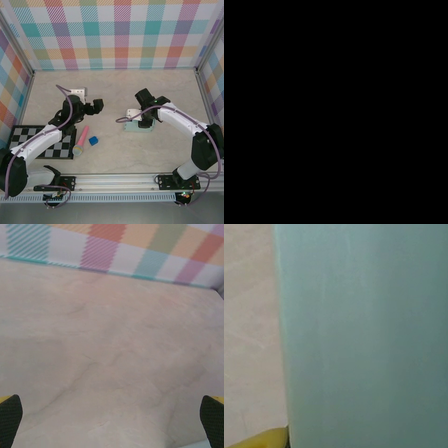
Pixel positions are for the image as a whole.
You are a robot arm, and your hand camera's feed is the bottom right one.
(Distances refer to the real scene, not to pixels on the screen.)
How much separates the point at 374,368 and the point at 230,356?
5.02 inches

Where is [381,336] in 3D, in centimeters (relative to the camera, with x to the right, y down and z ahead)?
(0.7, 0.0, 6.3)

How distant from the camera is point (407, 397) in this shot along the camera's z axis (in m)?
0.065

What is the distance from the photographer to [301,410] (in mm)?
71

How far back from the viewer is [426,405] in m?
0.065

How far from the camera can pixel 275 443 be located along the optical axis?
86 millimetres

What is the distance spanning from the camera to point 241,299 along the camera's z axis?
17.3cm

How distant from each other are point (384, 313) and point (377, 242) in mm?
11

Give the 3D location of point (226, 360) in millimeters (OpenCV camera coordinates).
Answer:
(-45, 10, 183)

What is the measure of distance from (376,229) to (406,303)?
11 mm

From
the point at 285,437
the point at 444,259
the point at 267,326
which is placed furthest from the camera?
the point at 267,326

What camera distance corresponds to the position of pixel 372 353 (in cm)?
6.4

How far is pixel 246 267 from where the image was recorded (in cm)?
16.9

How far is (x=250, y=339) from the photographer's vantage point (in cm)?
18.1

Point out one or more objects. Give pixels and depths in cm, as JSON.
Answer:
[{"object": "paper box", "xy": [389, 253], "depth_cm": 5.8}]

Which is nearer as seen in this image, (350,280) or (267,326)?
(350,280)

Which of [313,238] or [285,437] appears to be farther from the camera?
[285,437]
